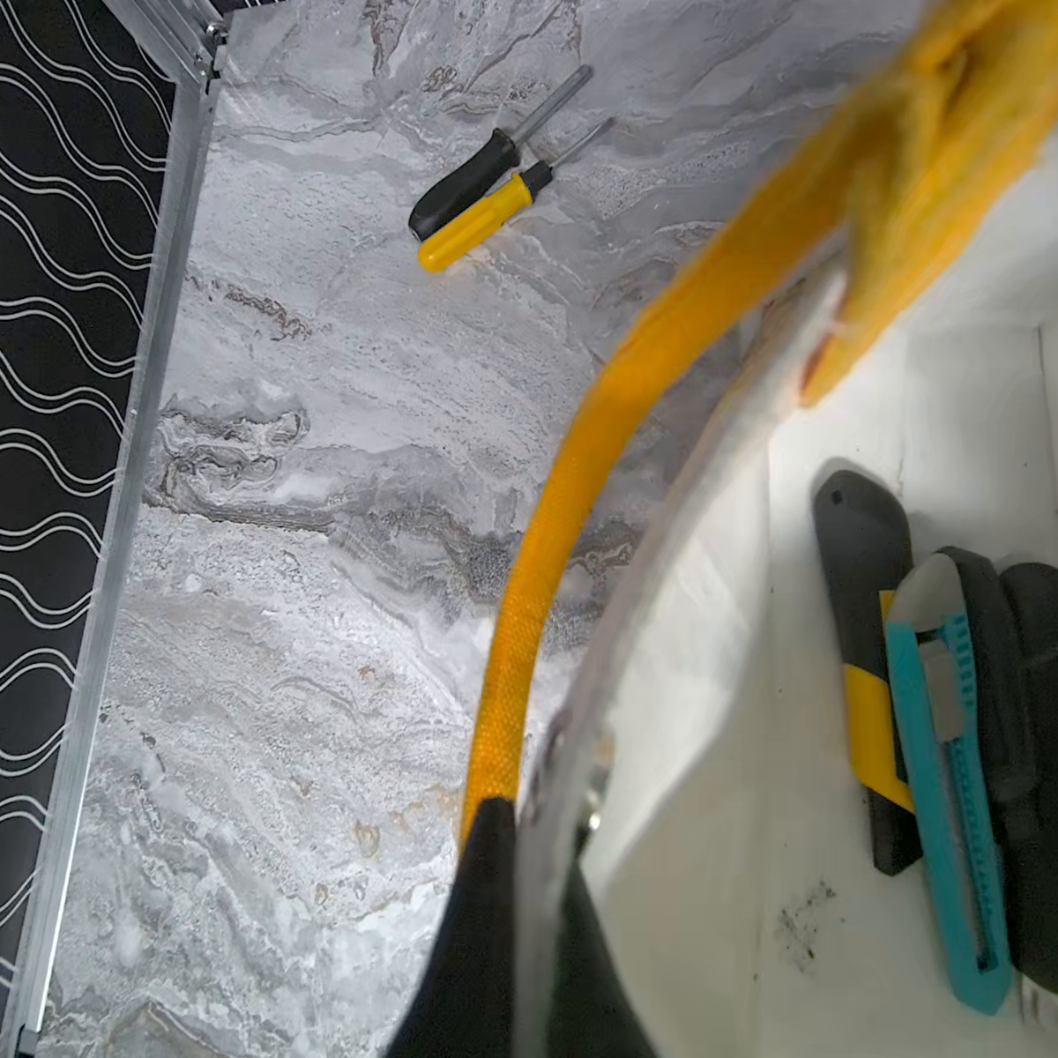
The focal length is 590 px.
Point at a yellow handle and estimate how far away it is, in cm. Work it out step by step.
Position in the image: (480, 222)
Edges: (421, 265), (526, 186)
Span in pixels = √((526 - 421)² + (265 - 186)²) = 131 px
Physical span ≈ 7.4 cm
Depth = focal length × physical span / span in pixels = 590 × 7.4 / 131 = 33.3 cm
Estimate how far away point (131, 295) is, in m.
0.43
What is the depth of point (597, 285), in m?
0.34
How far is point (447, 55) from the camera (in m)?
0.40
